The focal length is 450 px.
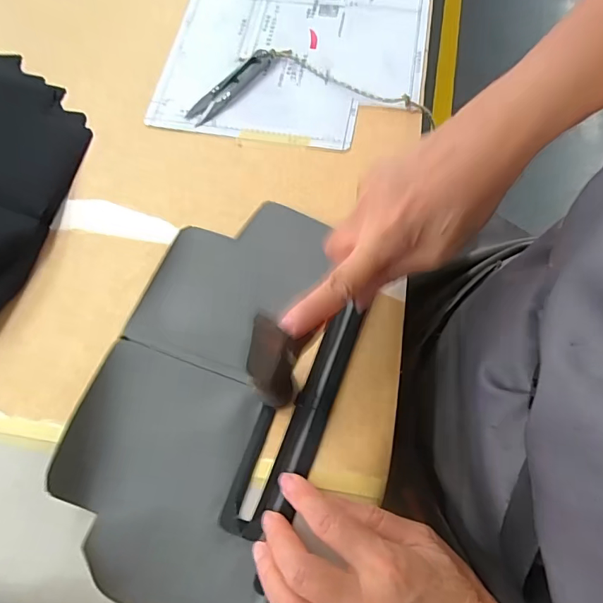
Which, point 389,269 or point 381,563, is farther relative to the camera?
point 389,269

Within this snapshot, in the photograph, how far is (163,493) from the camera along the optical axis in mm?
291

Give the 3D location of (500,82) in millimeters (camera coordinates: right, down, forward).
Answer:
(125, -137, 288)

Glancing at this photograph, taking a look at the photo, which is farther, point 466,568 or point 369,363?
point 369,363

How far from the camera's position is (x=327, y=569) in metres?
0.235

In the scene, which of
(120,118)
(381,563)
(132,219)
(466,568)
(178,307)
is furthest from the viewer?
(120,118)

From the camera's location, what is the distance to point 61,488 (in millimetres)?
291

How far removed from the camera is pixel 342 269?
0.897 feet

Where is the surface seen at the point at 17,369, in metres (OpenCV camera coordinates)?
(-0.208, 0.050, 0.329)

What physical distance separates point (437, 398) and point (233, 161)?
0.270m

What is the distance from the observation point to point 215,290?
34.5cm

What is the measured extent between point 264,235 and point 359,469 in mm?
192

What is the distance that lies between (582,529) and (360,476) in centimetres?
13.0

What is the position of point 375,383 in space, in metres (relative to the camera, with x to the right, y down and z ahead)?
(0.053, 0.058, 0.318)

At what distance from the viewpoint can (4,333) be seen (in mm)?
338

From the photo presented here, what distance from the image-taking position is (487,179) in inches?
10.27

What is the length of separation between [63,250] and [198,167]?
132 mm

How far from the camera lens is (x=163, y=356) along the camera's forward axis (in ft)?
1.076

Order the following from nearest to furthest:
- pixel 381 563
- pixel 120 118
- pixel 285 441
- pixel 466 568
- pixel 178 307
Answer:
pixel 381 563, pixel 466 568, pixel 285 441, pixel 178 307, pixel 120 118

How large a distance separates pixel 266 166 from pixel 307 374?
0.196 m

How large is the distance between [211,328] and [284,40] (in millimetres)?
306

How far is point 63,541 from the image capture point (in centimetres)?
27.4
